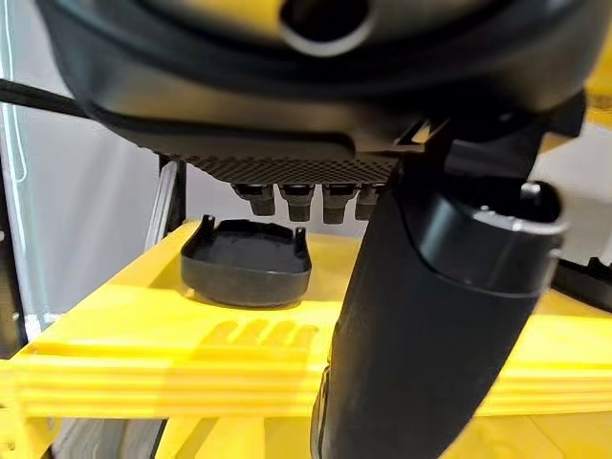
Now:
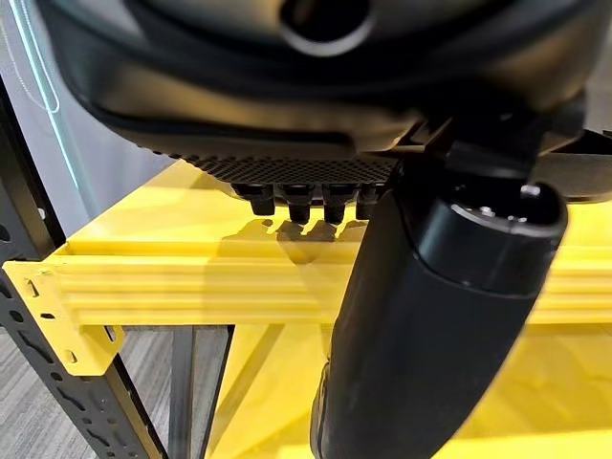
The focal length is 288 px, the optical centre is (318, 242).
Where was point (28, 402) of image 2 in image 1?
out of view
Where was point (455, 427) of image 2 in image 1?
on the gripper
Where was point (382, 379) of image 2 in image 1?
on the gripper
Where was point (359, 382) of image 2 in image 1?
on the gripper
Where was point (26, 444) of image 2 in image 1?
out of view
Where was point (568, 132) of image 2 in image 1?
on the gripper
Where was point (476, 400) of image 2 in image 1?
on the gripper
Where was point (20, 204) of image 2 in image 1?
out of view
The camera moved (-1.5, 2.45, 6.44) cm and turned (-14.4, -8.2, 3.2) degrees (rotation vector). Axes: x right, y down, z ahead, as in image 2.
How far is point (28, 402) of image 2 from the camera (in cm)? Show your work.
In image 1: out of view, so can't triangulate
Depth ~ 67.5 cm
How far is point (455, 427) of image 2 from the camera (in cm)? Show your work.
In image 1: it moves with the camera, so can't triangulate
Depth ~ 6.5 cm
